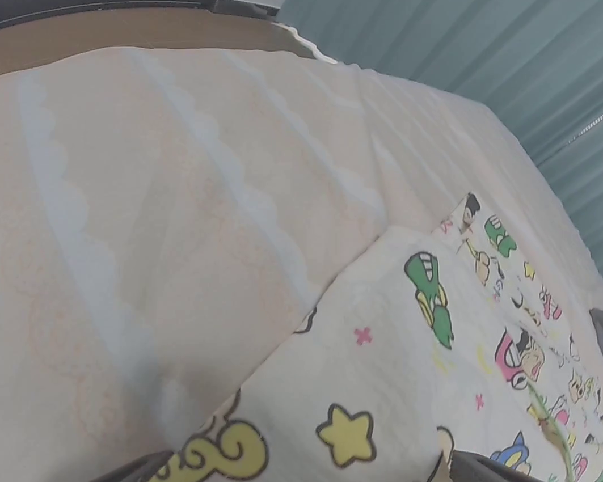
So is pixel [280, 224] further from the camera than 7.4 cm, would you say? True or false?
True.
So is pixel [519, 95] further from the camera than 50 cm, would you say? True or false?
True.
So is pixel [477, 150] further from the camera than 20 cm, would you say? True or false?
True.
